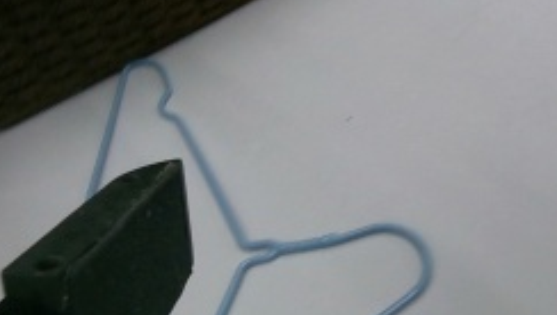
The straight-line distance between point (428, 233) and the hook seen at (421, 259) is 0.016m.
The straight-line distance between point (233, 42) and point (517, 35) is 0.230m.
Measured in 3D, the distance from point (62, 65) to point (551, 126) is 0.349m.
